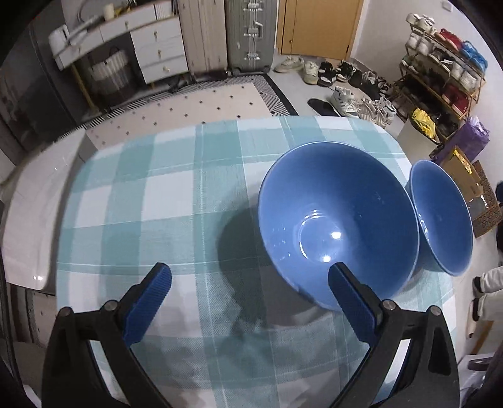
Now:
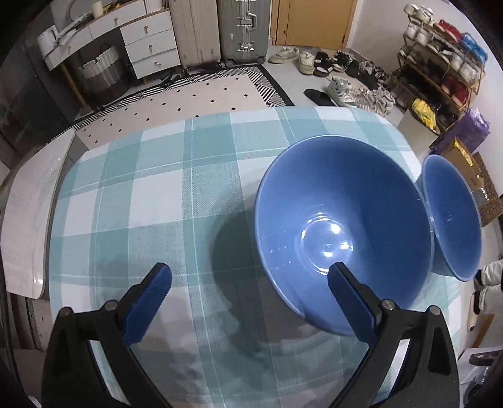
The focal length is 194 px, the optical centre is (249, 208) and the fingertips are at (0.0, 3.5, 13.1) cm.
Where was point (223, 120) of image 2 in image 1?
[230, 127]
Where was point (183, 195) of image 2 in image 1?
[193, 193]
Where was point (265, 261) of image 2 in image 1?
[268, 254]
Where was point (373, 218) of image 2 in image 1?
[365, 218]
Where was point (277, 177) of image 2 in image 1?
[278, 178]
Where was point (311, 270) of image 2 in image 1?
[308, 262]
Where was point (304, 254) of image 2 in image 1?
[302, 248]
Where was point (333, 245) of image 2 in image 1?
[327, 240]
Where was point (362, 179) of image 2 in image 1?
[355, 182]
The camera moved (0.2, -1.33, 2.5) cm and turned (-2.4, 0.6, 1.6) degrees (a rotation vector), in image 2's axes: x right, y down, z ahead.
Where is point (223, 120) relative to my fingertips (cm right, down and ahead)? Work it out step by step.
Same point in image 1: (230, 127)
Lens distortion: small
Without the rotation = (230, 127) rotated by (2.4, -0.6, -1.6) degrees = (225, 118)
Shift in x = 225 - 223 = 2 px, too small to triangulate
Estimated depth ≈ 28.1 cm
Right of the camera ≈ -4.2 cm
Down from the camera ≈ -14.0 cm
From the fingertips = (right, down, depth) - fingertips = (-4.2, -14.0, 28.1) - (0.0, 3.5, 13.1) = (-4.2, -17.5, 15.0) cm
Between the fingers? no
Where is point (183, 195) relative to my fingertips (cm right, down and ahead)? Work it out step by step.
Same point in image 1: (193, 193)
Lens distortion: small
Without the rotation = (193, 193) rotated by (2.4, -0.6, -1.6) degrees = (190, 186)
Shift in y = 186 - 195 = -9 px, too small to triangulate
Estimated depth ≈ 22.8 cm
Right of the camera ≈ -8.2 cm
Down from the camera ≈ -1.6 cm
From the fingertips = (right, down, depth) - fingertips = (-8.2, -1.6, 22.8) - (0.0, 3.5, 13.1) = (-8.2, -5.1, 9.7) cm
Between the fingers? no
